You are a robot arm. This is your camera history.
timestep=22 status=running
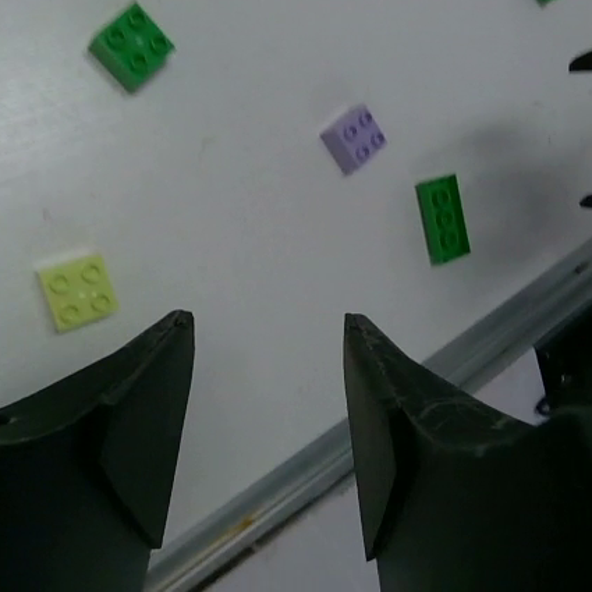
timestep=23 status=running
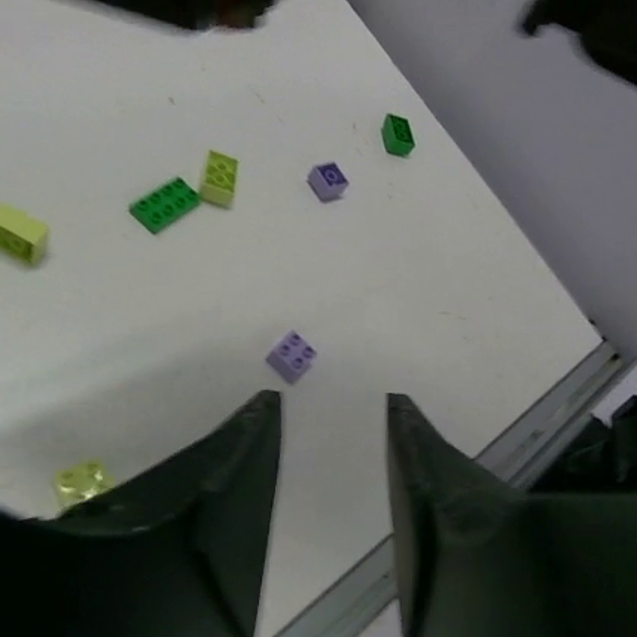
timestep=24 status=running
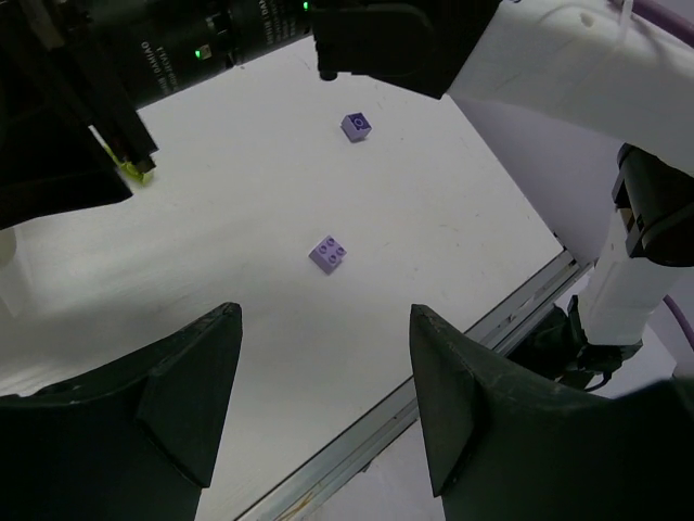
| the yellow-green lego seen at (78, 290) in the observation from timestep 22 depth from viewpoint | 28 cm. |
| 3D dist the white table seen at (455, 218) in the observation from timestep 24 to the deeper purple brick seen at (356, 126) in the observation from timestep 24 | 21 cm. |
